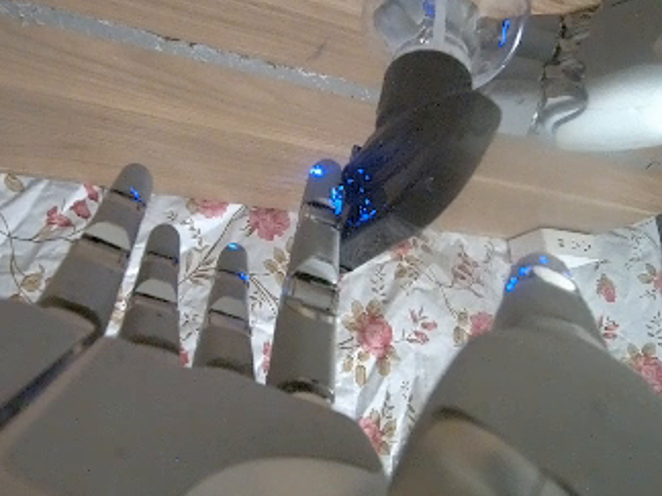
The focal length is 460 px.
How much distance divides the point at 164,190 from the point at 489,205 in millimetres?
464

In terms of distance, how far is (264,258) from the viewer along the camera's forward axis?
614mm

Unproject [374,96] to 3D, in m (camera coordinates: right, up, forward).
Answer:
(0.038, 0.127, 0.427)

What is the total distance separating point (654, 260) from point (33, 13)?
1030mm

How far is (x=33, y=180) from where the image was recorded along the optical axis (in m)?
0.501

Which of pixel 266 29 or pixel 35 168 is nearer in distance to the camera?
pixel 266 29

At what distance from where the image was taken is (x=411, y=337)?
2.173 feet

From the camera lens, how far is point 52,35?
31.6 cm

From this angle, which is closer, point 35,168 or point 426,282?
point 35,168

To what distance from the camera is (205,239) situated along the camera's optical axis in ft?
1.925

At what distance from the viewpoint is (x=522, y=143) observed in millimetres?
541

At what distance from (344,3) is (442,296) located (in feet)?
1.563

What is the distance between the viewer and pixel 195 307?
55.2 centimetres

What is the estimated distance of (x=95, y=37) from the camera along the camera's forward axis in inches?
12.72

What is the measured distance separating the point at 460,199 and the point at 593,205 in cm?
22.4

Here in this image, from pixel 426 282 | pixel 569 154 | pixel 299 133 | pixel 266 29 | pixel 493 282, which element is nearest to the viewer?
pixel 266 29

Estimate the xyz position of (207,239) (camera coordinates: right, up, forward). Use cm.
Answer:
(-16.5, 0.9, 58.8)

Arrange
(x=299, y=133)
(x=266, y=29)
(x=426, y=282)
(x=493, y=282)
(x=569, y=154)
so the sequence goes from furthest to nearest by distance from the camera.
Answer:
(x=493, y=282)
(x=426, y=282)
(x=569, y=154)
(x=299, y=133)
(x=266, y=29)

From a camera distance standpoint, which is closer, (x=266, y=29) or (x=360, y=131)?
(x=266, y=29)

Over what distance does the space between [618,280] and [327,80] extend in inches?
29.96

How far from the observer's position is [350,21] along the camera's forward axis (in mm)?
340

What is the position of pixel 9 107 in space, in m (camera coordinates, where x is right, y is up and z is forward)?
(-0.285, 0.115, 0.381)

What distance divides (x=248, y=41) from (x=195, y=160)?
0.613 feet
